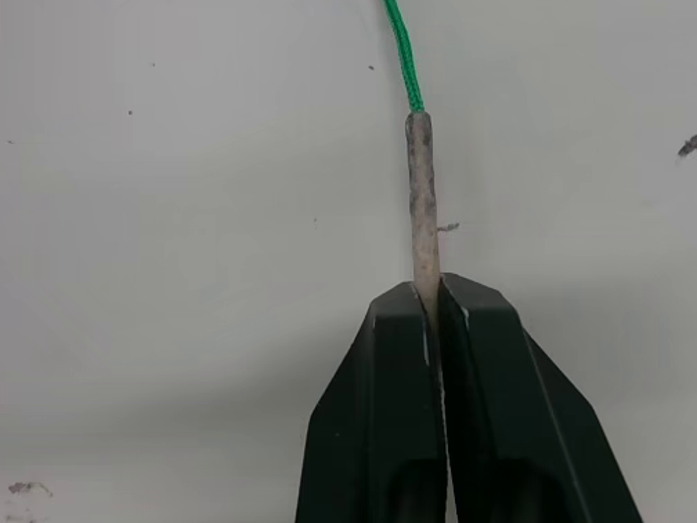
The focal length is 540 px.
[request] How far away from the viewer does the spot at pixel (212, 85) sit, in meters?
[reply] 0.125 meters
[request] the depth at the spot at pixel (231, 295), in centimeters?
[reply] 11.3 centimeters
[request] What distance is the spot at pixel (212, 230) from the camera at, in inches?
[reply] 4.6 inches
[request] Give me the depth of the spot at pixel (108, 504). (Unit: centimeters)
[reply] 10.6 centimeters
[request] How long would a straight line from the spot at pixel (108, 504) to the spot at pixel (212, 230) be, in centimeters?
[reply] 5.7 centimeters
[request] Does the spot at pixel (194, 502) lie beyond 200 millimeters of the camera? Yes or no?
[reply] no
